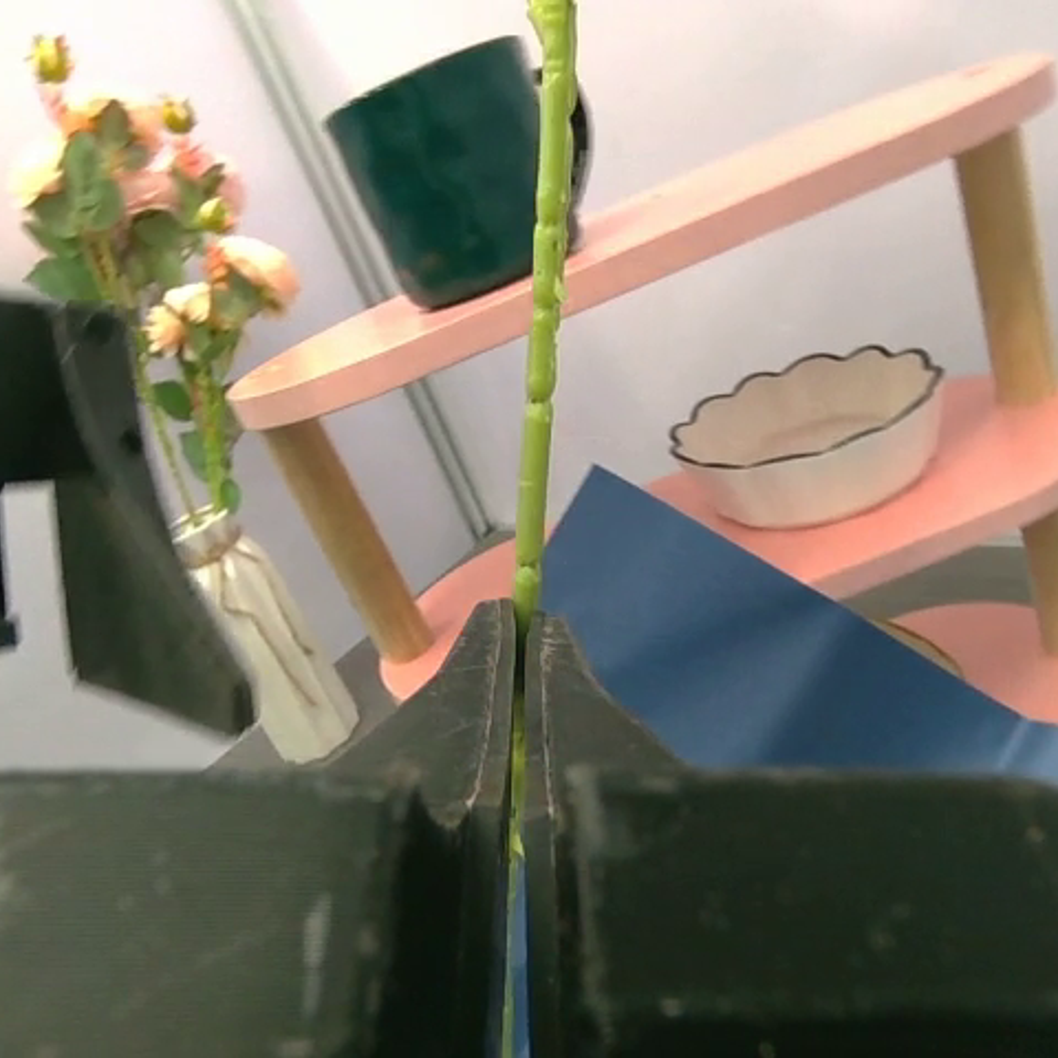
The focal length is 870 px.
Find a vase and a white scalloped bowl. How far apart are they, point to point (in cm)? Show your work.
Vase: pixel (305, 710), depth ≈ 76.4 cm
White scalloped bowl: pixel (794, 435), depth ≈ 50.7 cm
Difference in the image plane ≈ 41.7 cm
Depth difference = 76.4 - 50.7 = 25.7 cm
Distance = sqrt(difference in the image plane^2 + depth difference^2) = sqrt(41.7^2 + 25.7^2) = 49.0 cm
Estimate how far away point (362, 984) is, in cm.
3.4
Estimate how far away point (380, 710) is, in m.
0.814
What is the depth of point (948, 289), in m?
0.637
